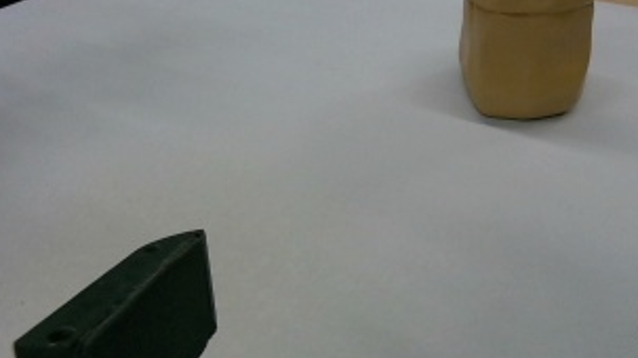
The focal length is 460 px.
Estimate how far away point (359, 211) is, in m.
0.22
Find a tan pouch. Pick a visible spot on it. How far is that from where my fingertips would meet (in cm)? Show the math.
Where the fingertips would meet: pixel (422, 241), depth ≈ 11.2 cm
Tan pouch: pixel (525, 43), depth ≈ 22.4 cm
Ahead = object depth - fingertip depth = 22.4 - 11.2 = 11.2 cm
Right of the fingertips ≈ 5.9 cm
Down from the fingertips ≈ -9.1 cm
Distance = √(ahead² + right² + down²) = √(11.2² + 5.9² + (-9.1)²) = 15.6 cm
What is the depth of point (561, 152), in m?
0.23
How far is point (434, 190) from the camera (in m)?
0.22
